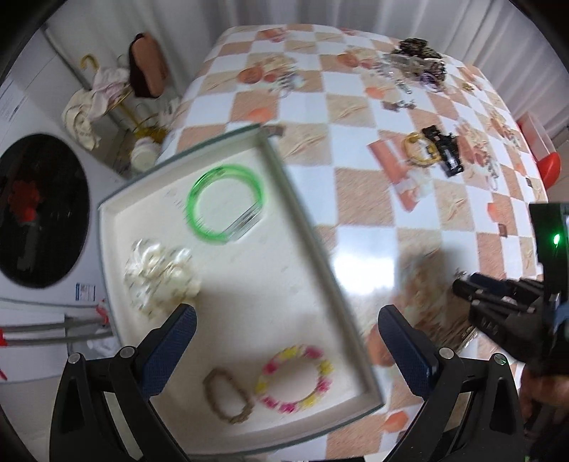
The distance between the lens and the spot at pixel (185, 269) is 174 millimetres.
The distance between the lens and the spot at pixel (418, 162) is 226 millimetres.
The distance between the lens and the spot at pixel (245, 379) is 172 millimetres.
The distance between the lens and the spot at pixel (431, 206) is 213 millimetres.
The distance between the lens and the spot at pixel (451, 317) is 184 millimetres.
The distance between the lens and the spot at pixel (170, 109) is 680 millimetres.
